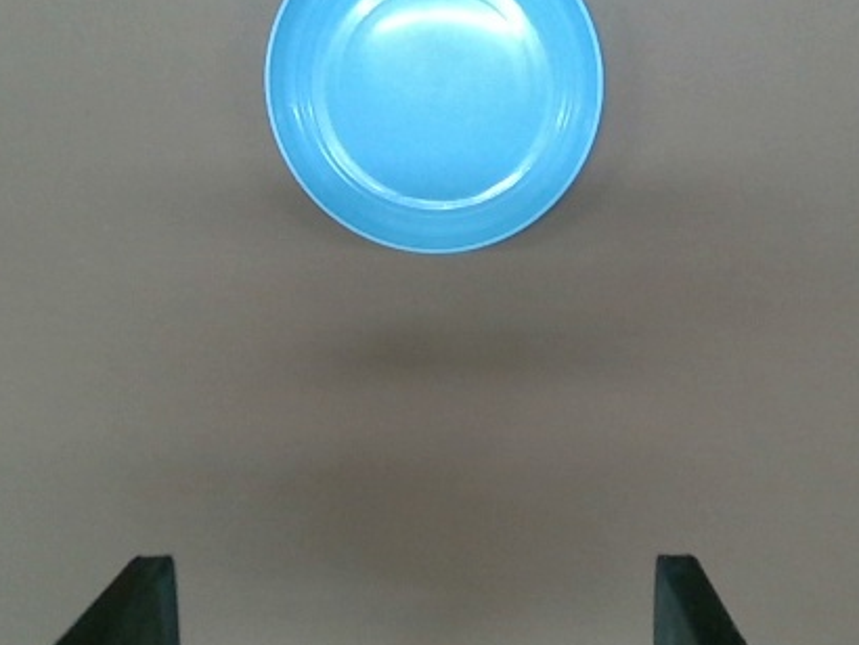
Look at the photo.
(1) Determine whether the empty blue plate seen at (x=432, y=82) is within 29 cm of the end-effector fingertips. Return a boolean.
Solution: False
